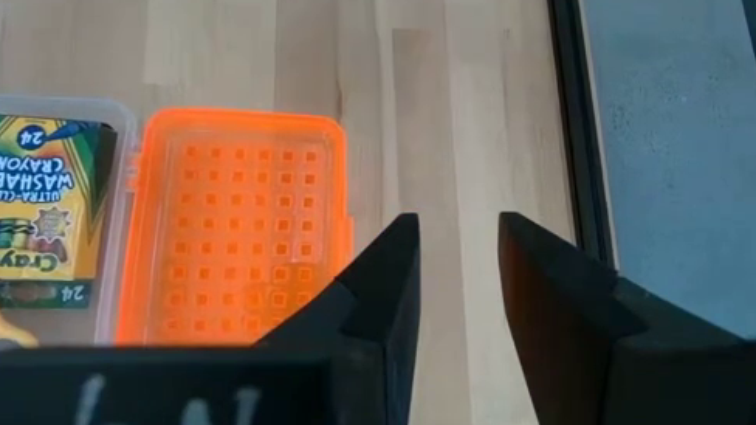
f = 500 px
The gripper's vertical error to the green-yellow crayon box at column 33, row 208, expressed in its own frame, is 75 mm down.
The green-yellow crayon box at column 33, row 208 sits 294 mm from the gripper's fingertips.
